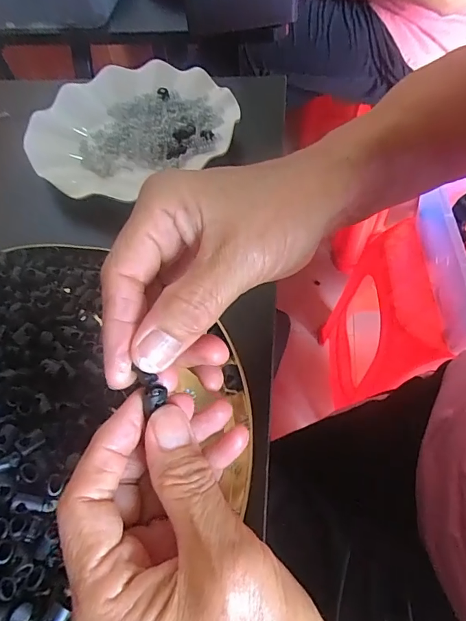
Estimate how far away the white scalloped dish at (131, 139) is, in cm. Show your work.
Edges: (41, 178), (226, 87)
Real span ≈ 19.5 cm
Apparent span = √((226 − 41)² + (178 − 87)²) = 206 px
Focal length ≈ 430 px
Depth = focal length × real span ÷ apparent span = 430 × 19.5 ÷ 206 = 40.7 cm
